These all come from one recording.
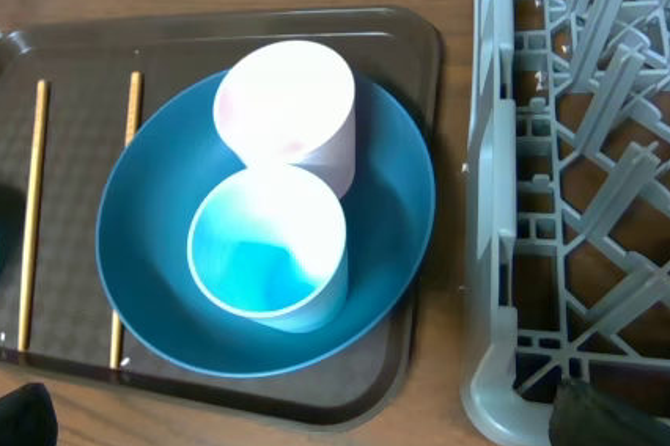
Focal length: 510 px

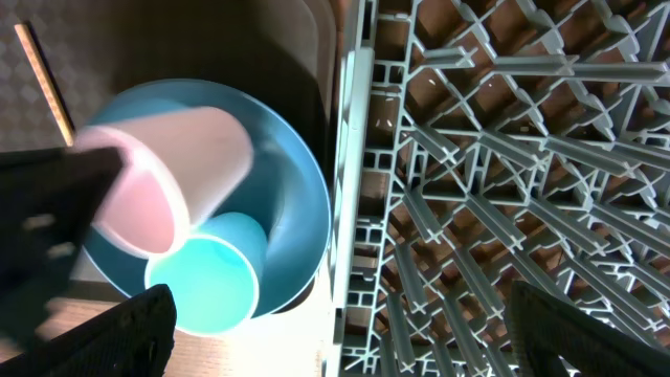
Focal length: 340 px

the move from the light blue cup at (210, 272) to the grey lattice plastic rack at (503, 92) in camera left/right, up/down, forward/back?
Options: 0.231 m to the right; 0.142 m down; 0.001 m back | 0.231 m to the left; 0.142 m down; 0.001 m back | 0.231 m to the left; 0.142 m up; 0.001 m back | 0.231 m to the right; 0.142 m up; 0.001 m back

0.231 m to the right; 0.142 m up; 0.001 m back

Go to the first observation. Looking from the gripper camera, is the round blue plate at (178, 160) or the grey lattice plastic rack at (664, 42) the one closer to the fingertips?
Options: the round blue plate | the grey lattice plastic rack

the round blue plate

